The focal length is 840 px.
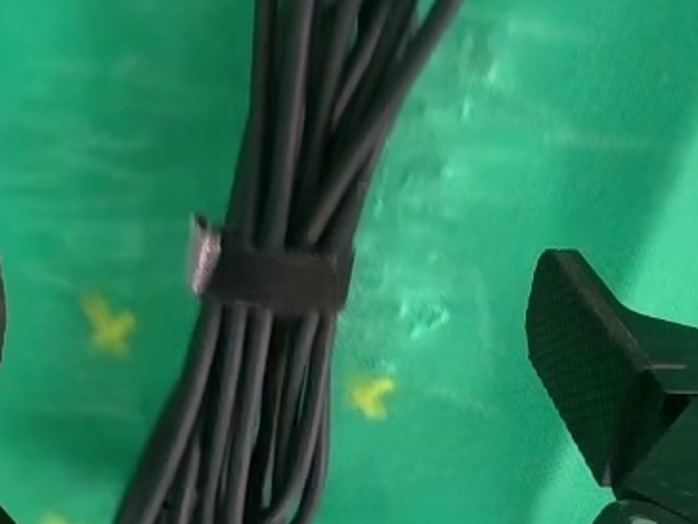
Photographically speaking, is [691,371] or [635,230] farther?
[635,230]

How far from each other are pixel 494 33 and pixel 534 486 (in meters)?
0.111

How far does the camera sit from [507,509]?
217mm

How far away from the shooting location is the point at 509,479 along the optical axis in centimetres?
21.5

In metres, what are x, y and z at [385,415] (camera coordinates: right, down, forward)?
(0.008, 0.037, 0.206)

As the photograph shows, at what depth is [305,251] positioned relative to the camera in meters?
0.164

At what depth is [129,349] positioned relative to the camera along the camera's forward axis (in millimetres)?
193

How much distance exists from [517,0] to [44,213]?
4.40 inches

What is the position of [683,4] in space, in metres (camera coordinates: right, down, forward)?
(0.069, -0.054, 0.183)

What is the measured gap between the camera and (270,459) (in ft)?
0.595

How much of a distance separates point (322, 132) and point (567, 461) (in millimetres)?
107

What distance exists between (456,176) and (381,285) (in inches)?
1.17

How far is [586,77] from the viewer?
7.28 inches

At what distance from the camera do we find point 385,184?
18.7cm

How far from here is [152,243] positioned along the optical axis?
18.6cm

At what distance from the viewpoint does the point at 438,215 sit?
0.626 feet

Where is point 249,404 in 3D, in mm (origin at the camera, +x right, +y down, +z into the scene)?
(-21, 29, 171)

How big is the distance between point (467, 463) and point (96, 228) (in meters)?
0.106

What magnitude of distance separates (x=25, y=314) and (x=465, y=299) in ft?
0.336

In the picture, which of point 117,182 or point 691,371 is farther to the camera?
point 117,182
